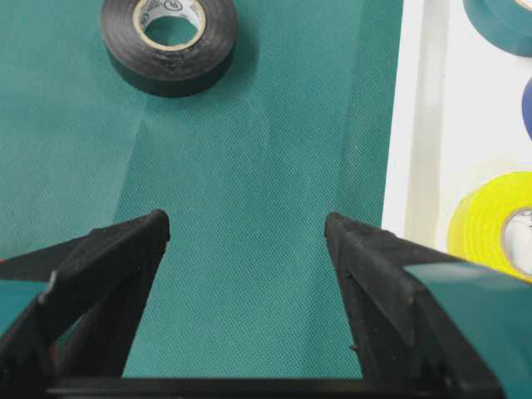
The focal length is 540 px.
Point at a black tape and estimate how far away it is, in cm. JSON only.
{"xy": [160, 71], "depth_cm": 26.9}
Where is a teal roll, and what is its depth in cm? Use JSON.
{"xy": [503, 21], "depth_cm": 30.3}
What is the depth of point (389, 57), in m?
0.31
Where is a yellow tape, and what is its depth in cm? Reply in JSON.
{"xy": [477, 226], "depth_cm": 26.4}
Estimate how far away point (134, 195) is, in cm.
26.9
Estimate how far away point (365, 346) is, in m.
0.12
